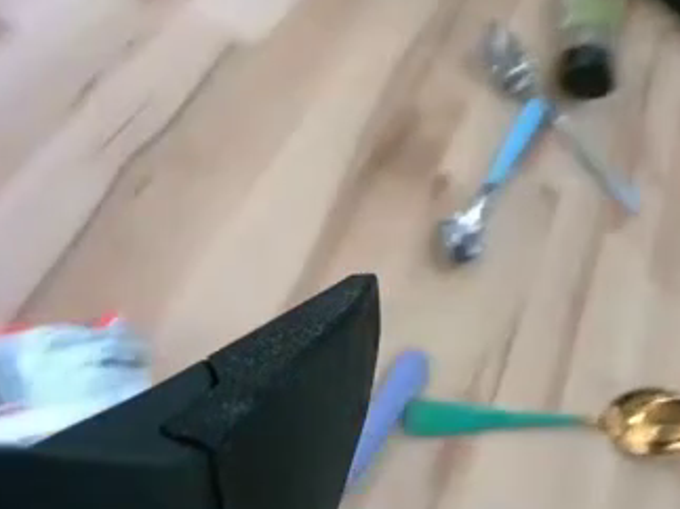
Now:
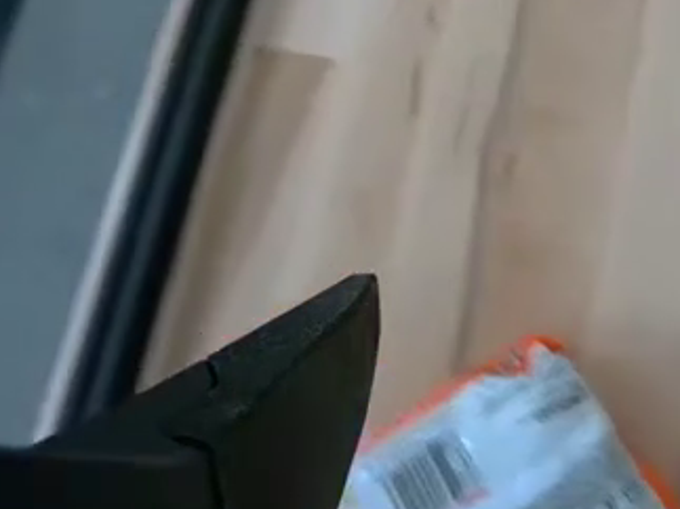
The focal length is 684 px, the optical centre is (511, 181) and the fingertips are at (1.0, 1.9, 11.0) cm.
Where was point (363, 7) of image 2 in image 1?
[68, 4]
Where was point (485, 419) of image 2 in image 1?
[46, 354]
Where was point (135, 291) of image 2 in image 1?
out of view
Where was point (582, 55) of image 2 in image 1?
[239, 130]
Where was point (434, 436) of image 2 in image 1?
out of view
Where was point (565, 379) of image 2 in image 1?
[133, 345]
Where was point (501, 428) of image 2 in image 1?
[60, 364]
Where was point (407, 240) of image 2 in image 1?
[17, 200]
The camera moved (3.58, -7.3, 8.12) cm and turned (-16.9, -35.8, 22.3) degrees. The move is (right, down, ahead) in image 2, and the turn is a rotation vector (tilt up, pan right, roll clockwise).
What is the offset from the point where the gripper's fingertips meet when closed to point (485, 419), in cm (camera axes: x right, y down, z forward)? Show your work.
Same point in image 1: (46, 354)
Lens distortion: small
Corrected for the turn = (46, 354) rotated by (16.9, 35.8, -22.3) degrees = (573, 193)
Parallax in y = 193 - 419 = -226 px
Pixels from centre = 193 - 181 = 12 px
Depth = (focal length · move down - pixels from centre · move ahead) / parallax = (684 · (-7.3) - 12 · 8.12) / (-226) = (-4993.2 - 97.44) / (-226) = -5090.64 / (-226) = 22.5 cm
Right of the camera = (x - centre x) · depth / focal length = (485 - 511) · 22.5 / 684 = -0.9 cm
Down from the camera = (y - centre y) · depth / focal length = (419 - 181) · 22.5 / 684 = 7.8 cm
Offset = (right, down, depth) - fingertips = (-0.9, 7.8, 22.5) - (1.0, 1.9, 11.0) = (-1.9, 5.9, 11.5) cm
Would closing now pinch that exact spot? no
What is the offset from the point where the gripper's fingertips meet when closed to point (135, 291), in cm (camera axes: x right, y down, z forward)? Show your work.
Same point in image 1: out of view, so can't triangulate
Depth ≈ 29.1 cm
Right of the camera = (x - centre x) · depth / focal length = (135 - 511) · 29.1 / 684 = -16.0 cm
Down from the camera = (y - centre y) · depth / focal length = (291 - 181) · 29.1 / 684 = 4.7 cm
Offset = (right, down, depth) - fingertips = (-16.0, 4.7, 29.1) - (1.0, 1.9, 11.0) = (-17.0, 2.8, 18.1) cm
Would closing now pinch that exact spot? no
